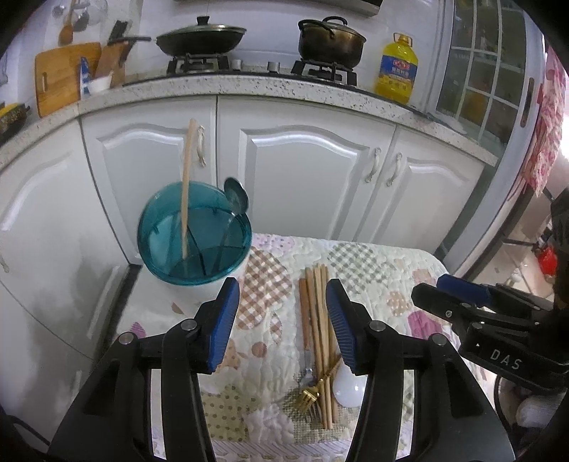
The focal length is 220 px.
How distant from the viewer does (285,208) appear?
0.628 meters

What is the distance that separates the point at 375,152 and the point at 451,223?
0.504m

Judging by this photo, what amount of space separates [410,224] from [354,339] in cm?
75.3

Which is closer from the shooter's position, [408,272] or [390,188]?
[408,272]

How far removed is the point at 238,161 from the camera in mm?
524

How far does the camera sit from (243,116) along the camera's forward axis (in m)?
0.444

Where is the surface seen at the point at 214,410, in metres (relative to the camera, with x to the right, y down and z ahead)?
(-0.072, 0.194, 0.172)

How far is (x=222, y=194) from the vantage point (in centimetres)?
24.2

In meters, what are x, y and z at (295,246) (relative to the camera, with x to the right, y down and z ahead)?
(0.024, 0.024, 0.377)

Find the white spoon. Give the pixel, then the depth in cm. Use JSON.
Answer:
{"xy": [347, 386], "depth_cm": 20.3}

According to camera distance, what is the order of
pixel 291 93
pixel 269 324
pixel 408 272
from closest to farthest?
pixel 269 324, pixel 408 272, pixel 291 93

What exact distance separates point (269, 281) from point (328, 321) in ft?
0.335

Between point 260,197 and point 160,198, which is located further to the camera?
point 260,197

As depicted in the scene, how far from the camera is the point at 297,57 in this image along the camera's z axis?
0.743 m

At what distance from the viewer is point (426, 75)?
0.726m

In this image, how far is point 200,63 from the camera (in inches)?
21.36

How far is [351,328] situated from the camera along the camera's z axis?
7.8cm

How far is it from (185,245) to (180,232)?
0.059ft
